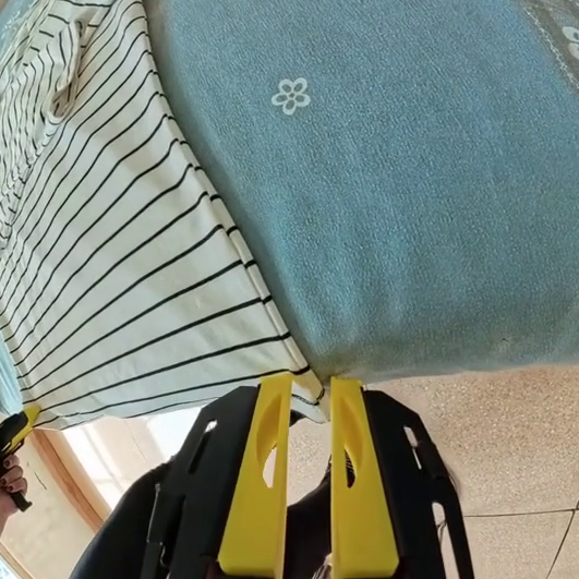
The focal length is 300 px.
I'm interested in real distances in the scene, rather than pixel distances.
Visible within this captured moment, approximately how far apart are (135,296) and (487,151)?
0.239 meters

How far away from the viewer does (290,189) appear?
16.2 cm

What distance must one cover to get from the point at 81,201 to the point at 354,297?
0.252 meters

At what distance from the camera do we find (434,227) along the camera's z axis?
0.132m

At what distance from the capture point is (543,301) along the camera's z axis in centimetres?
11.2

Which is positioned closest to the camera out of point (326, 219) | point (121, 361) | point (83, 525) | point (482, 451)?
point (326, 219)

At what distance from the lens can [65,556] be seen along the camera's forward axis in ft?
5.557

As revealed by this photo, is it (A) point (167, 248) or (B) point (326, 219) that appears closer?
(B) point (326, 219)

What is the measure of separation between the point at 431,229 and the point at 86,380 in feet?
1.143

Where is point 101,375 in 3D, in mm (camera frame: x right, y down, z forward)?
(-191, 74, 269)

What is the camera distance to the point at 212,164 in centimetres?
18.2

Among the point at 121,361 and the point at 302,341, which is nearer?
the point at 302,341

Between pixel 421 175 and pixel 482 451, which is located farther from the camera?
pixel 482 451

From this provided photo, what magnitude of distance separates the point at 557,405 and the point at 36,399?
1088 millimetres

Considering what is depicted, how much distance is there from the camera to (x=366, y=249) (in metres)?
0.148

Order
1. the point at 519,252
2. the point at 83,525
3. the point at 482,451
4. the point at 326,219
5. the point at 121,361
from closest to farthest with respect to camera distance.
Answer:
the point at 519,252 → the point at 326,219 → the point at 121,361 → the point at 482,451 → the point at 83,525

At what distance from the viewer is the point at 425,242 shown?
0.442ft

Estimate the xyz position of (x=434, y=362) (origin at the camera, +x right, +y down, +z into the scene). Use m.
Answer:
(0.077, 0.035, 0.148)

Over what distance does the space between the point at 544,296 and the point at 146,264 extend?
241mm

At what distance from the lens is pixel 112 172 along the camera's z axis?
0.219 meters

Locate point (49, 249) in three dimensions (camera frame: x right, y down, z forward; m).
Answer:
(-0.255, -0.062, 0.280)

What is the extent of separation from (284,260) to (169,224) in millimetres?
88

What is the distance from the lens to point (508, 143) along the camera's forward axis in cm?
11.3
